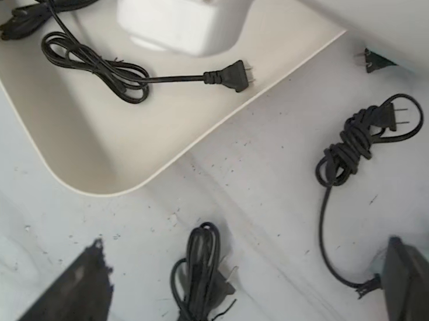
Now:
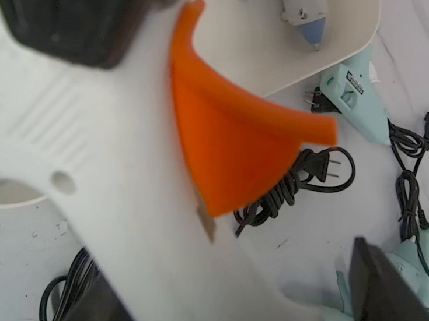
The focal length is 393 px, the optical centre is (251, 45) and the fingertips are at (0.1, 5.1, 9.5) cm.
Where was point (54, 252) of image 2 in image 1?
[171, 241]
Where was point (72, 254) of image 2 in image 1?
[185, 240]
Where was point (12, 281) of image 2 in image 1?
[145, 270]
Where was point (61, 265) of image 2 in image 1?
[179, 250]
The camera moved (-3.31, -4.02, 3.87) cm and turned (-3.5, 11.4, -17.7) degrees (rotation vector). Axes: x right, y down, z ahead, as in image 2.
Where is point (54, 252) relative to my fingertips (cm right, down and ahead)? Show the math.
Same point in image 1: (171, 241)
Lens distortion: small
With the camera's turn undone = (171, 241) rotated by (3.5, -11.4, 17.7) degrees = (33, 179)
Shift in y = 179 - 252 = -73 px
Pixels from centre = 179 - 45 = 134 px
Depth = (focal length * move down - pixels from centre * move ahead) / shift = (393 * (-4.02) - 134 * 3.87) / (-73) = (-1579.86 - 518.58) / (-73) = -2098.44 / (-73) = 28.7 cm
Right of the camera ≈ -14.4 cm
Down from the camera ≈ 14.2 cm
Offset = (right, down, depth) - fingertips = (-14.4, 14.2, 28.7) - (0.1, 5.1, 9.5) = (-14.5, 9.1, 19.2) cm
Between the fingers? no
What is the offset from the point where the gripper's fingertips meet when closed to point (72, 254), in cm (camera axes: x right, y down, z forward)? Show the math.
Same point in image 1: (185, 240)
Lens distortion: small
With the camera's turn undone = (185, 240) rotated by (3.5, -11.4, 17.7) degrees = (48, 181)
Shift in y = 181 - 254 = -73 px
Pixels from centre = 181 - 45 = 136 px
Depth = (focal length * move down - pixels from centre * move ahead) / shift = (393 * (-4.02) - 136 * 3.87) / (-73) = (-1579.86 - 526.32) / (-73) = -2106.18 / (-73) = 28.9 cm
Right of the camera ≈ -13.2 cm
Down from the camera ≈ 14.5 cm
Offset = (right, down, depth) - fingertips = (-13.2, 14.5, 28.9) - (0.1, 5.1, 9.5) = (-13.3, 9.4, 19.4) cm
Between the fingers? no
